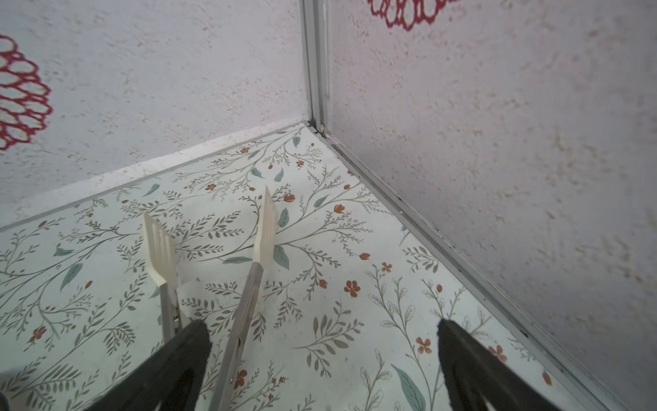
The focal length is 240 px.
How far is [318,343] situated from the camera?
8.79 inches

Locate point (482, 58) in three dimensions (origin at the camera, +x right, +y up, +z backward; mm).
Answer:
(143, 129, -221)

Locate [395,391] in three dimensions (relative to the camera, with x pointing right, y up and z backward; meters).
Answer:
(0.055, -0.143, -0.200)

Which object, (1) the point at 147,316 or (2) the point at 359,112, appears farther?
(2) the point at 359,112

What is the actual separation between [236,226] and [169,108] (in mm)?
238

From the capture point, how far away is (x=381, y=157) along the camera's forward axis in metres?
0.409

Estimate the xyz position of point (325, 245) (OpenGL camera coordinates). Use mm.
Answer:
(-4, -45, -292)

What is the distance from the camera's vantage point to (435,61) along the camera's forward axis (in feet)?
0.858

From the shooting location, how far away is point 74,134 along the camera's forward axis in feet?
1.121

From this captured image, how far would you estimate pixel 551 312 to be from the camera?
0.836 feet

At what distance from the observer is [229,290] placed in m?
0.258

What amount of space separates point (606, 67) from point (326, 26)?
1.201 ft

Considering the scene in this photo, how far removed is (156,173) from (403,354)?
45.0 centimetres

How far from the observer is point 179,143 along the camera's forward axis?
0.425 m

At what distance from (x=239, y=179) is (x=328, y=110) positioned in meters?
0.243

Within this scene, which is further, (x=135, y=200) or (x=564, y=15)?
(x=135, y=200)

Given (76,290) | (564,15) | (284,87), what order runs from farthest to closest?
1. (284,87)
2. (76,290)
3. (564,15)

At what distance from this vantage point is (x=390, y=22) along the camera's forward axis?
0.291 meters

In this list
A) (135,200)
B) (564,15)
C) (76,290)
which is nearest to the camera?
(564,15)

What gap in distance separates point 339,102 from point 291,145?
0.425 feet

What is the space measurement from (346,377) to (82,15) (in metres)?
0.487

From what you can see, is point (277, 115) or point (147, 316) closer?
point (147, 316)

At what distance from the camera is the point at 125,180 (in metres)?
0.402
